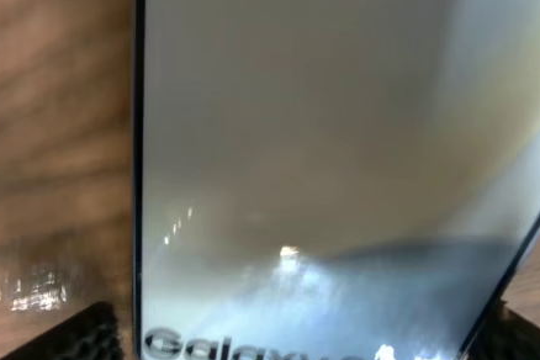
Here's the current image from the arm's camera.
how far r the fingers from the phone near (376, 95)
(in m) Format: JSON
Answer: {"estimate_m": 0.058}
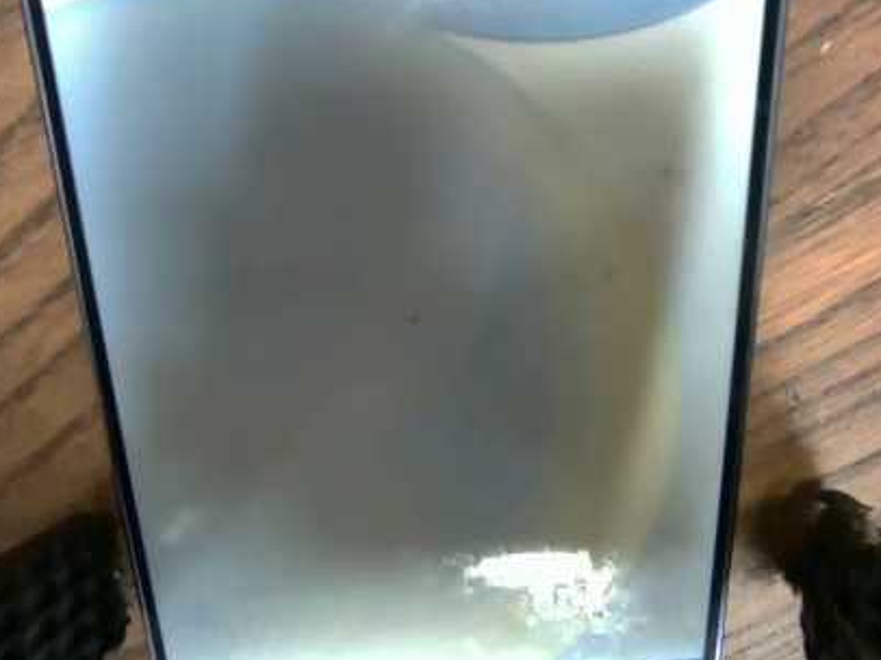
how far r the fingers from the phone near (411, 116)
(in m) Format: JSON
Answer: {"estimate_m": 0.057}
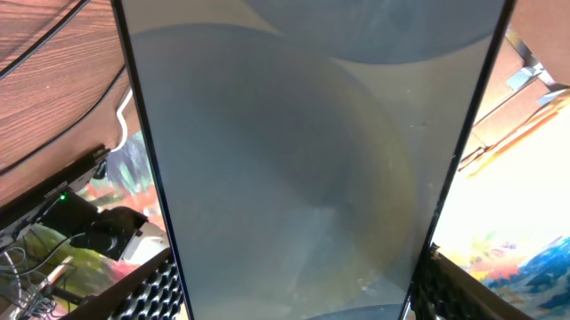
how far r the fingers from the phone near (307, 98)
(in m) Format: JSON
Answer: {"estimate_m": 0.057}
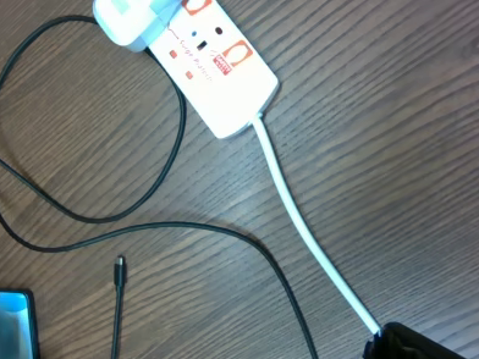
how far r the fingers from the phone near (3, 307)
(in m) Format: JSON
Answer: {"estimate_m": 0.384}
